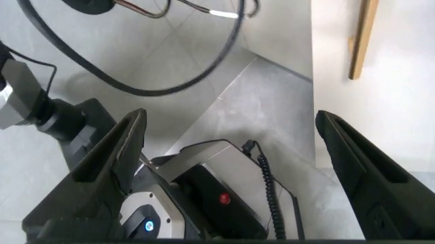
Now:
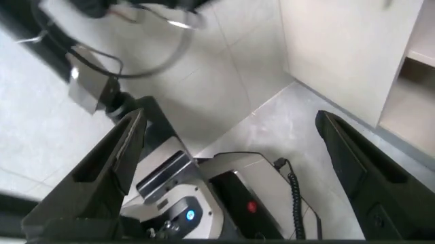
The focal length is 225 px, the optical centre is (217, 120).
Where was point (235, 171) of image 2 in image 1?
[203, 164]
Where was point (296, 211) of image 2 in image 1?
[270, 195]
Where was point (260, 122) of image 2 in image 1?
[228, 105]
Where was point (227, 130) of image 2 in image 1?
[194, 120]
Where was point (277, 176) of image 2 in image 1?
[247, 161]
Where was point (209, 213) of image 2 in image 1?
[168, 221]
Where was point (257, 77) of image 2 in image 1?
[214, 59]
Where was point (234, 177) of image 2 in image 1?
[203, 170]
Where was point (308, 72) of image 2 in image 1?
[266, 47]
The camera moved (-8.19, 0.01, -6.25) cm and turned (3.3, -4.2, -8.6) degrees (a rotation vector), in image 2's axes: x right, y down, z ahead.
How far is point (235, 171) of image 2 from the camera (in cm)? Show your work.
In image 1: (203, 164)
Lens distortion: small
With the camera's turn undone = (203, 164) rotated by (-3.3, 4.2, 8.6) degrees = (212, 176)
Disparity in x = 212 - 235 = -23 px
Pixels from centre = 212 - 217 = -5 px
Depth = (focal length * move right - pixels from centre * move ahead) / disparity = (225 * (-8.19) - (-5) * (-6.25)) / (-23) = (-1842.75 - 31.25) / (-23) = -1874 / (-23) = 81.5 cm
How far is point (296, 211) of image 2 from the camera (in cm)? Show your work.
In image 1: (270, 195)
Lens distortion: small
With the camera's turn undone = (270, 195) rotated by (-3.3, 4.2, 8.6) degrees = (276, 220)
Disparity in x = 276 - 296 = -20 px
Pixels from centre = 276 - 217 = 59 px
Depth = (focal length * move right - pixels from centre * move ahead) / disparity = (225 * (-8.19) - 59 * (-6.25)) / (-20) = (-1842.75 - (-368.75)) / (-20) = -1474 / (-20) = 73.7 cm
